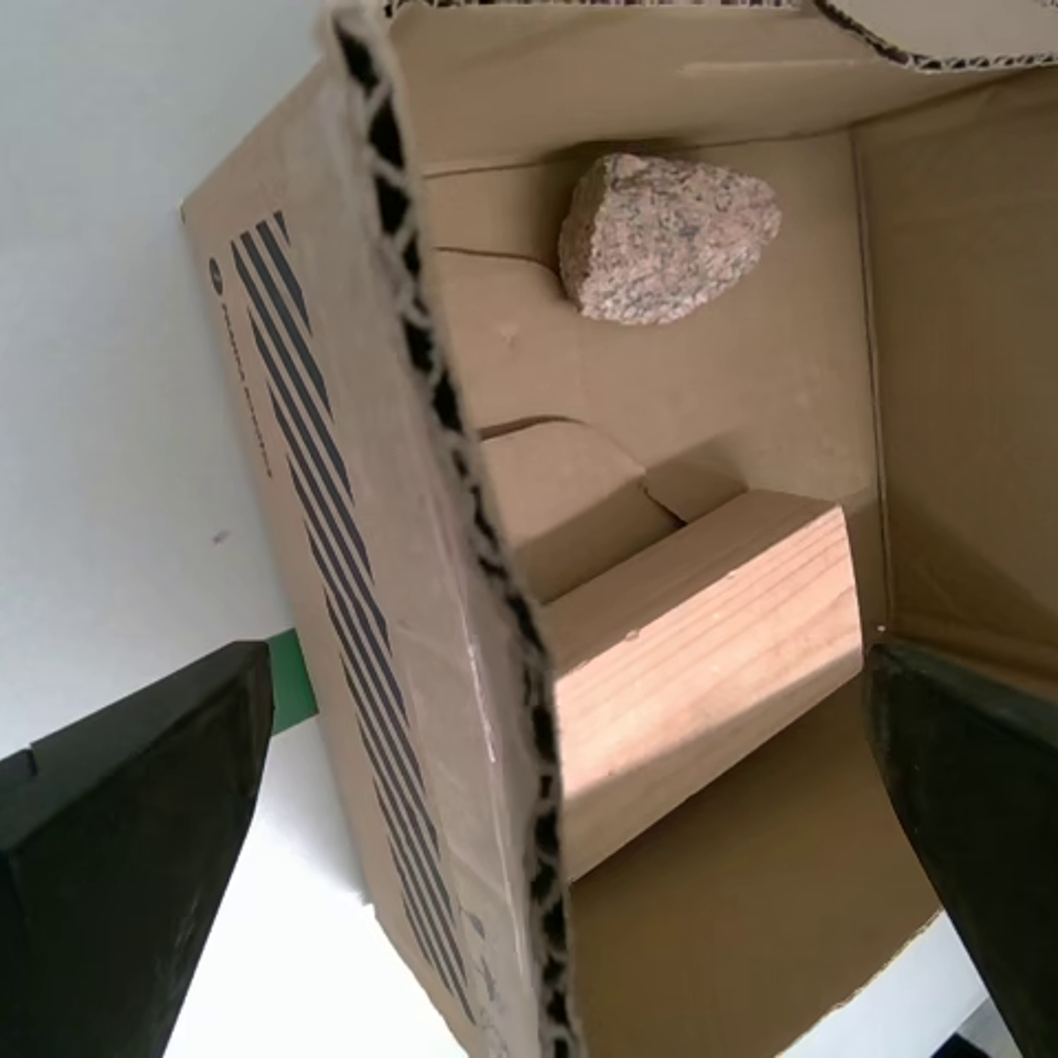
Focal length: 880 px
width of the rock seen at (660, 232):
0.044 m
camera depth of the rock seen at (660, 232):
0.238 m
